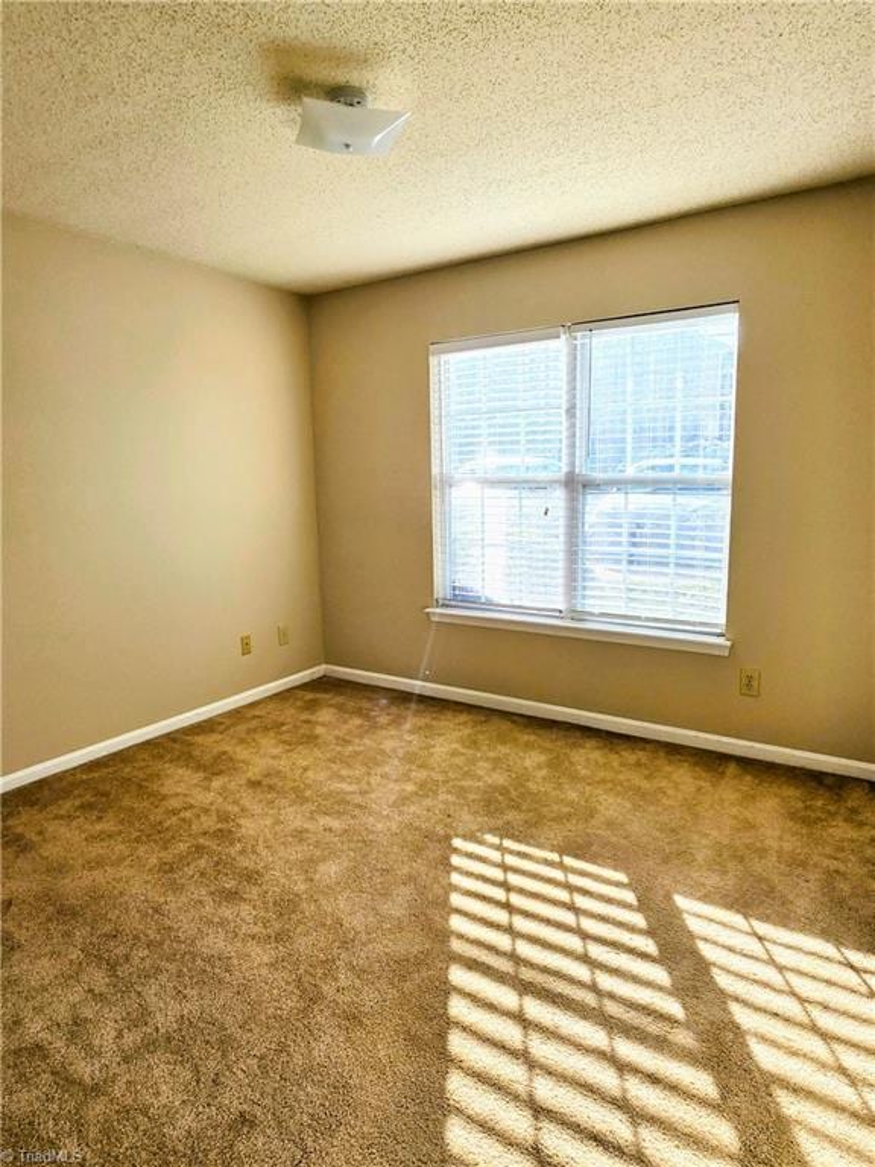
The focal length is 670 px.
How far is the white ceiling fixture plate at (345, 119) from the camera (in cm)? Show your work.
Opposite edges: (299, 108), (404, 123)
Actual span: about 30.9 cm
Apparent span = sqrt((404 - 299)^2 + (123 - 108)^2) = 106 px
Distance = focal length * actual span / apparent span = 670 * 30.9 / 106 = 195.3 cm
